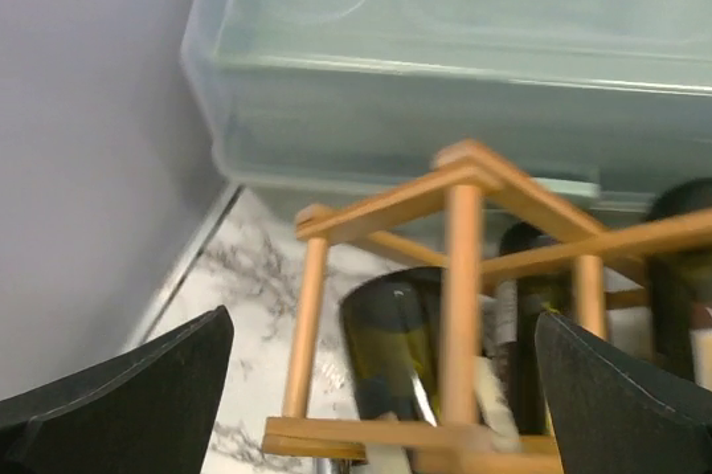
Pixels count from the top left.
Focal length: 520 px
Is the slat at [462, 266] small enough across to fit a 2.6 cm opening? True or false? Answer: true
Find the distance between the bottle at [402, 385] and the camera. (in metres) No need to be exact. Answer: about 0.23 m
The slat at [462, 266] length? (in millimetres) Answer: about 97 mm
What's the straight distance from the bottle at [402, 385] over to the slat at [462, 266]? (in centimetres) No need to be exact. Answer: about 6 cm
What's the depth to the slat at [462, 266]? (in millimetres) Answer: about 206 mm
